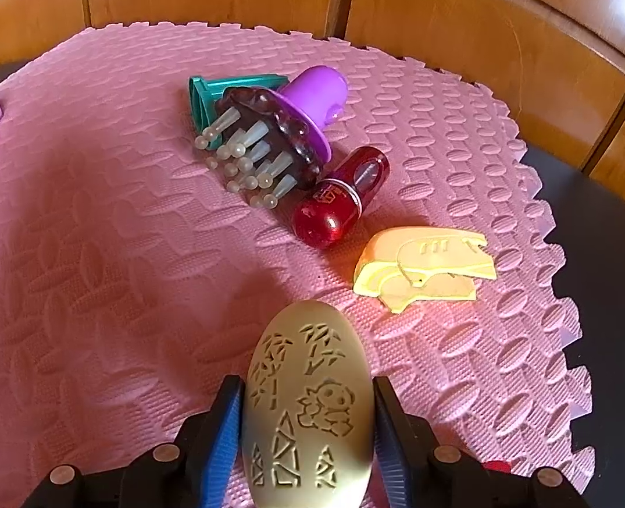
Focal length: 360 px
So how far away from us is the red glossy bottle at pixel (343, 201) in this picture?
Around 159 millimetres.
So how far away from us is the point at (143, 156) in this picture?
Around 201 millimetres.
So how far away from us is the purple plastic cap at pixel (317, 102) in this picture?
Around 166 millimetres.
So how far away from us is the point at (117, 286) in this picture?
Around 144 millimetres.
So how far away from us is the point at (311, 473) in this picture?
Around 86 millimetres.
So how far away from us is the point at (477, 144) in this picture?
Around 271 millimetres.
